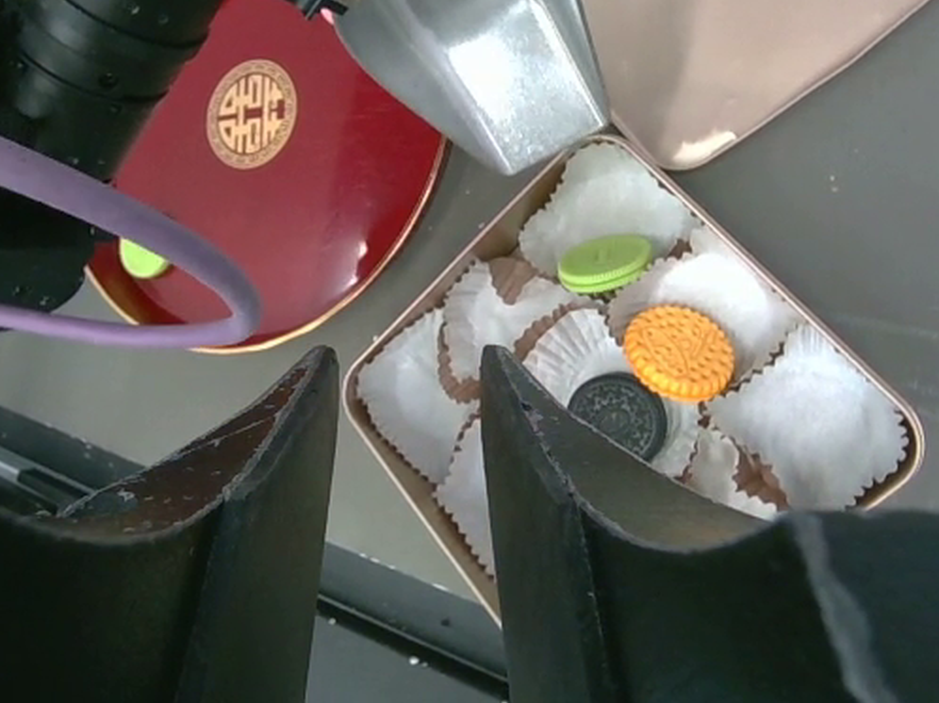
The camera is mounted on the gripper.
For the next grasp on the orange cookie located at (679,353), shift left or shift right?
right
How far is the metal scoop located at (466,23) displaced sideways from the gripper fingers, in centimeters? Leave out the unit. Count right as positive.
2.0
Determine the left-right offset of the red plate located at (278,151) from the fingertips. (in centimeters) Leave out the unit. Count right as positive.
-8.7
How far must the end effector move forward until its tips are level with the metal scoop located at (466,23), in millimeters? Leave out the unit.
167
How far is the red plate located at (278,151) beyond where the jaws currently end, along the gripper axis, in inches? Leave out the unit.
10.5
